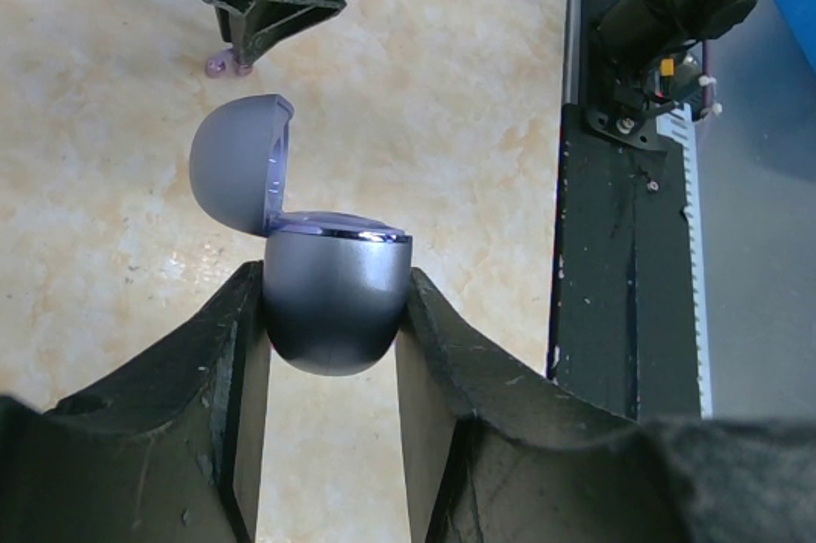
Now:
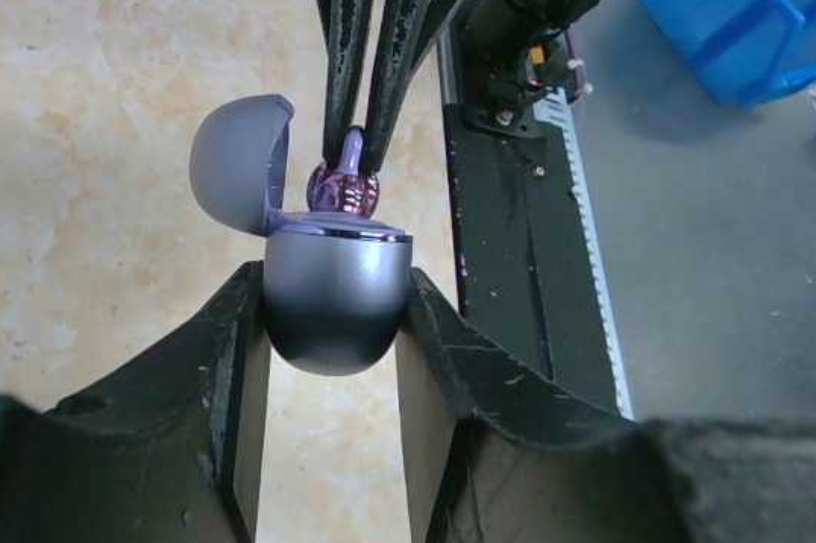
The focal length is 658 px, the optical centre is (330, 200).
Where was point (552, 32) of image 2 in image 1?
[686, 44]
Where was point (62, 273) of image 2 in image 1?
[179, 209]
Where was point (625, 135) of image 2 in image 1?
[750, 163]
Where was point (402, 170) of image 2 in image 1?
[513, 162]
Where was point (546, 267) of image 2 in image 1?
[646, 284]
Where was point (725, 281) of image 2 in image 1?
out of view
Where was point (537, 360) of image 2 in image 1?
[622, 375]
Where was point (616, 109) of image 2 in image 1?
[744, 135]
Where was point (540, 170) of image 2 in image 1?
[654, 185]
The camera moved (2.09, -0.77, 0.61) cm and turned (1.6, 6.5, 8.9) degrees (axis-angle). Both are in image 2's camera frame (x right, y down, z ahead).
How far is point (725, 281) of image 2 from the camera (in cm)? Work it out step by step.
Same point in image 1: out of view, so can't triangulate
Estimated depth ≈ 55.9 cm
